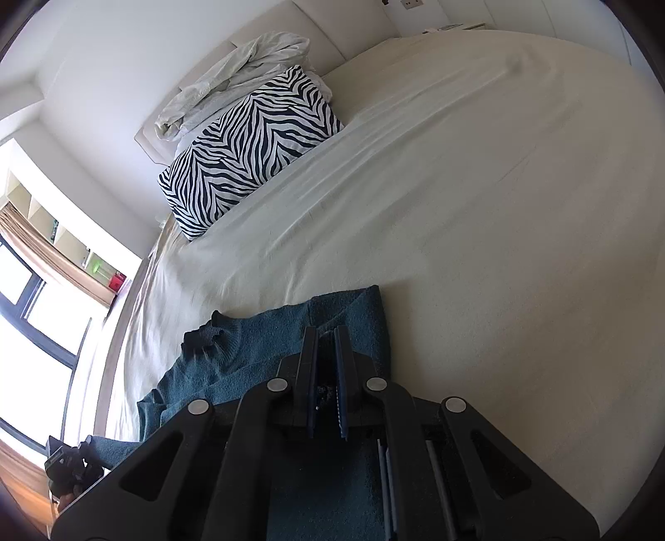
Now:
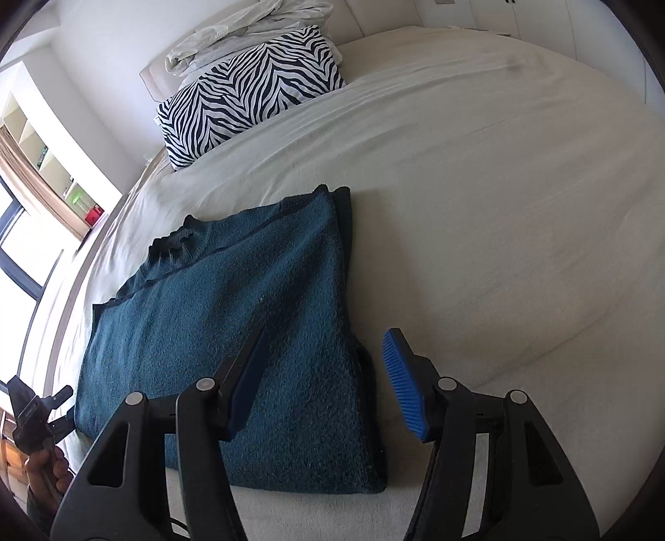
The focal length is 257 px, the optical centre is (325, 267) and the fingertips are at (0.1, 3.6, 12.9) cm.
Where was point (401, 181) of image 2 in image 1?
[431, 266]
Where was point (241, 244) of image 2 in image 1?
[277, 353]
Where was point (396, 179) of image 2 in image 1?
[425, 263]
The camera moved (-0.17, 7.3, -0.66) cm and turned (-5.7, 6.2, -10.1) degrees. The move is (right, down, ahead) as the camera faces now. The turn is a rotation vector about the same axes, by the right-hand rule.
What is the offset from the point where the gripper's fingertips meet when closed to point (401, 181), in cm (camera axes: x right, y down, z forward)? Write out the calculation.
Same point in image 1: (431, 266)
Lens distortion: too large to triangulate
Depth ≈ 22.0 cm
Right of the camera ≈ 7.0 cm
Down from the camera ≈ -7.9 cm
From the fingertips = (right, down, depth) − fingertips = (7.0, -7.9, 22.0) − (0.1, 3.6, 12.9) = (6.9, -11.5, 9.1) cm
Between the fingers? no
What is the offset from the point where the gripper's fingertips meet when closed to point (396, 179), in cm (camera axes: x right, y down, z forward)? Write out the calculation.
Same point in image 1: (425, 263)
Lens distortion: too large to triangulate
Depth ≈ 22.4 cm
Right of the camera ≈ 6.7 cm
Down from the camera ≈ -8.2 cm
From the fingertips = (right, down, depth) − fingertips = (6.7, -8.2, 22.4) − (0.1, 3.6, 12.9) = (6.6, -11.8, 9.5) cm
Between the fingers? no
